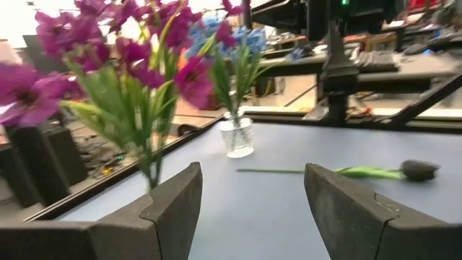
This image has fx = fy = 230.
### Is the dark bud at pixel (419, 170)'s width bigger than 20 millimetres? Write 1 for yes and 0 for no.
1

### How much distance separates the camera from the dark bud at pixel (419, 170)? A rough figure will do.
14 inches.

